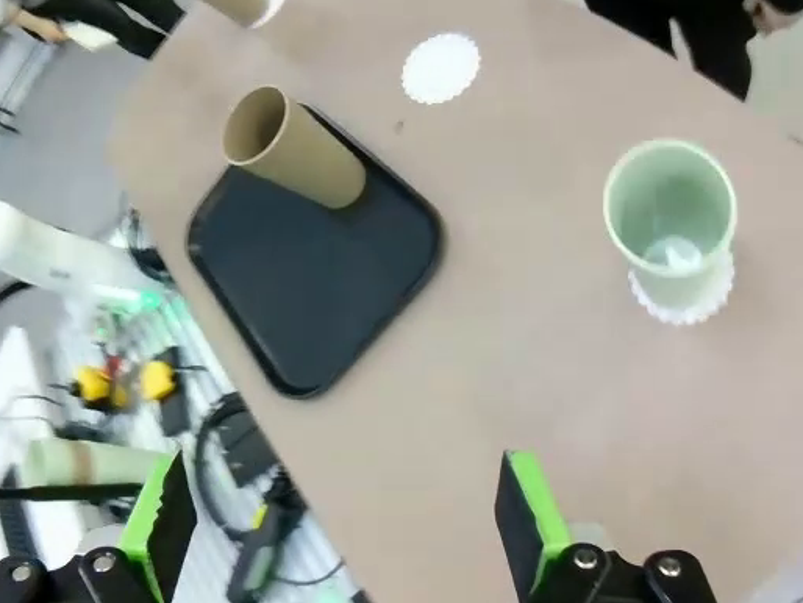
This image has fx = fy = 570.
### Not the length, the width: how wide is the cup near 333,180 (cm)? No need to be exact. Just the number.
7

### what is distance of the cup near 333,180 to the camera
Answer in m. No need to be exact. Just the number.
0.59

